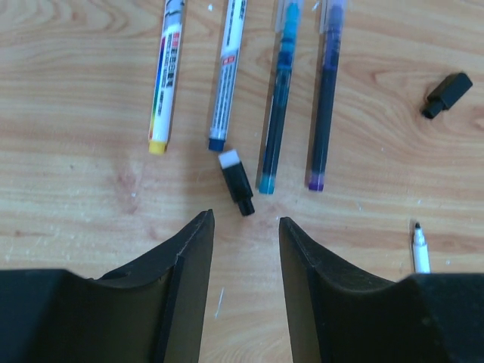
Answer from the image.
If someone meant to list the blue-ended pen at x=271, y=156 and the white pen at x=419, y=246 from left to right but mistakenly went right to left, which would they name first, the blue-ended pen at x=271, y=156 or the white pen at x=419, y=246?
=> The white pen
Does nudging the black pen cap at x=232, y=168 toward the left edge of the picture mean closing in on the white pen at x=419, y=246 sideways?
=> No
Which side of the photo, top or bottom, should a crop start from so that the white pen at x=419, y=246 disappears before the black pen cap at x=232, y=168?
=> Bottom
